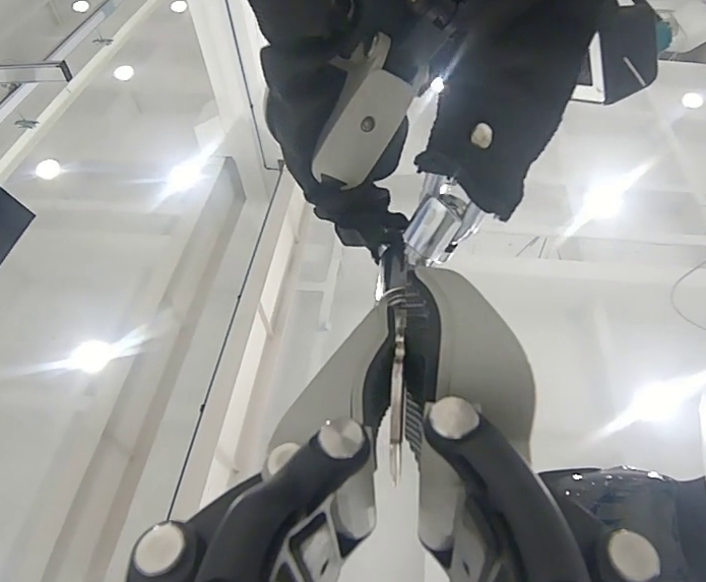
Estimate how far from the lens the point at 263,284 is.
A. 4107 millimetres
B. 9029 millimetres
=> A.
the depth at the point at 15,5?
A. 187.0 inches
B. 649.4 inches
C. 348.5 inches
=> A.
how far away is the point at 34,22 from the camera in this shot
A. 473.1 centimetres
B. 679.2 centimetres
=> A.
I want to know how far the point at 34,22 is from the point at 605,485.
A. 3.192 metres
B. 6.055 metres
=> B.
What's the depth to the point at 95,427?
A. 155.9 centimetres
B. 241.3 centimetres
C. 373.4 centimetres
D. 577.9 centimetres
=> C.
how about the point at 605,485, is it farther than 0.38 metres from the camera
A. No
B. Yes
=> B.
